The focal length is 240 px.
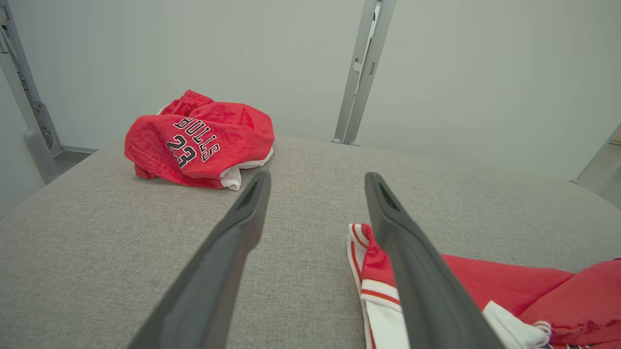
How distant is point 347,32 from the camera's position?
666 millimetres

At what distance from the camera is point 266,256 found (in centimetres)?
24.0

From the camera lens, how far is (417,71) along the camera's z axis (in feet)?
2.356

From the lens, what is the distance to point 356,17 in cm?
64.6

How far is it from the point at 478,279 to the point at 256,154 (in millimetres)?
294

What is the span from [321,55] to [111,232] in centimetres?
65.1

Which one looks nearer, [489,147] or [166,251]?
[166,251]

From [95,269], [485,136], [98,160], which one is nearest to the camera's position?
[95,269]

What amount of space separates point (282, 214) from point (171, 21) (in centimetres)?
67.8

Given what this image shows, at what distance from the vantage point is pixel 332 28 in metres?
0.660

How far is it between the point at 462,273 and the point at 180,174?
0.349 metres

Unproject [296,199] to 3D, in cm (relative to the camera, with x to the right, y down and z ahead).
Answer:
(-1.8, 4.4, 31.4)

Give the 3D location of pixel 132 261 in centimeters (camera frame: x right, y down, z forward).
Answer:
(-16.7, 8.9, 21.6)

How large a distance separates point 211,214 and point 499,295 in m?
0.314

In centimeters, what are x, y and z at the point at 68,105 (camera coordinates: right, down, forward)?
(-80.4, -20.3, 75.0)

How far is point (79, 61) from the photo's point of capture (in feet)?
2.242

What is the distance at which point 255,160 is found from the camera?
0.328m

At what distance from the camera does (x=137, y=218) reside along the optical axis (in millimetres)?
256

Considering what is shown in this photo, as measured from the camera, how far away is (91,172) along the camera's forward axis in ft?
1.044

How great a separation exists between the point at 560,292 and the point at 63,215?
0.541m

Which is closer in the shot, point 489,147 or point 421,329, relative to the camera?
point 421,329

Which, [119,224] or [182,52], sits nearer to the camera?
[119,224]

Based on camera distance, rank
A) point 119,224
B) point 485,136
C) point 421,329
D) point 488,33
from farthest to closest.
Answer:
point 485,136, point 488,33, point 119,224, point 421,329
